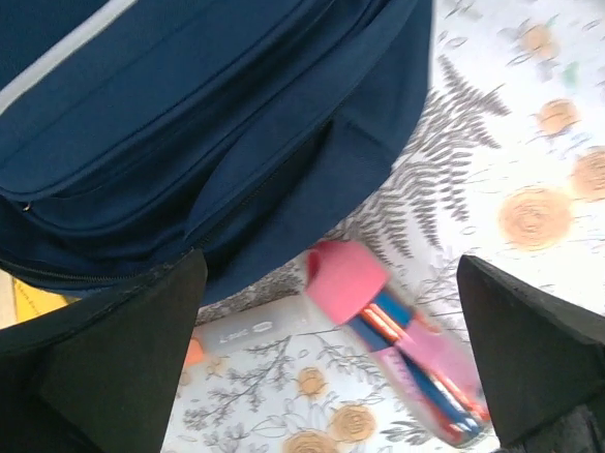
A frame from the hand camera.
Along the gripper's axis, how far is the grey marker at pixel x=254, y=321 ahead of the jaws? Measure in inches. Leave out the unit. 1.8
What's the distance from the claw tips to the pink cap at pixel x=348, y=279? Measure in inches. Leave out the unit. 3.6
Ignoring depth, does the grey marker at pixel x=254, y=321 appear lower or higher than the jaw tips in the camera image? lower
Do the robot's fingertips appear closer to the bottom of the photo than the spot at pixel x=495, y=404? no
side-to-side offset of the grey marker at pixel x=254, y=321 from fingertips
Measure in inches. 1.9 left
